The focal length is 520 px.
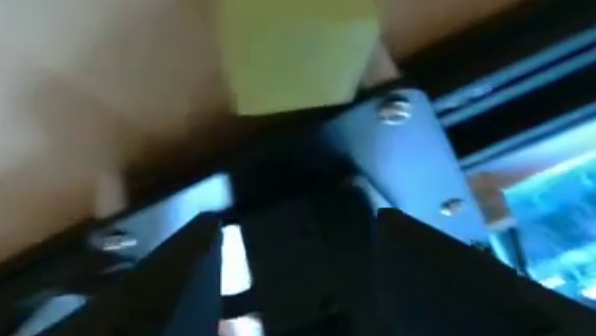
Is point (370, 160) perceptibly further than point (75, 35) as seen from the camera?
Yes

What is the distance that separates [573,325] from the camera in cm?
6.5

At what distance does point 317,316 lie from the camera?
0.535ft

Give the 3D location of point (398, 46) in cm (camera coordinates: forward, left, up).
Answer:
(16.6, -3.1, 3.8)

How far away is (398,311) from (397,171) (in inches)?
3.94

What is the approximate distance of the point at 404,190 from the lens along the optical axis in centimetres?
20.9

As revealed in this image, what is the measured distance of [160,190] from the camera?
0.579 feet

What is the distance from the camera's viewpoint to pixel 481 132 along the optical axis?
0.665ft

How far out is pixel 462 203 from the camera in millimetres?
237

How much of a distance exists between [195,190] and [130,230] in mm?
31

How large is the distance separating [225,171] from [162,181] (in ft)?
0.139

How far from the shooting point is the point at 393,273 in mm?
98

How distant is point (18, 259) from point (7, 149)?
87mm

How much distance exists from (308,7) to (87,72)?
6.7 cm

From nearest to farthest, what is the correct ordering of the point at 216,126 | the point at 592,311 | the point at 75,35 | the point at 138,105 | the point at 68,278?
the point at 592,311 < the point at 75,35 < the point at 138,105 < the point at 216,126 < the point at 68,278

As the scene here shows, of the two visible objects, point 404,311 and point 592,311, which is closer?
point 592,311

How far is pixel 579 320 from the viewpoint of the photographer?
0.066 m

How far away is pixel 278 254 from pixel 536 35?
10.4 cm

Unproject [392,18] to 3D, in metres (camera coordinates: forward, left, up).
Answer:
(0.152, -0.027, 0.044)

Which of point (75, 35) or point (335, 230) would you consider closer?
point (75, 35)

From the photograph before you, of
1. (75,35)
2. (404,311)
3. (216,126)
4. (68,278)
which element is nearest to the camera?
(404,311)

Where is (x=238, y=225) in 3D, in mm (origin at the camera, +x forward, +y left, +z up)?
(184, 22, -20)

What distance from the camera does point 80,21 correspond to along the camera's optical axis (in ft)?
0.398
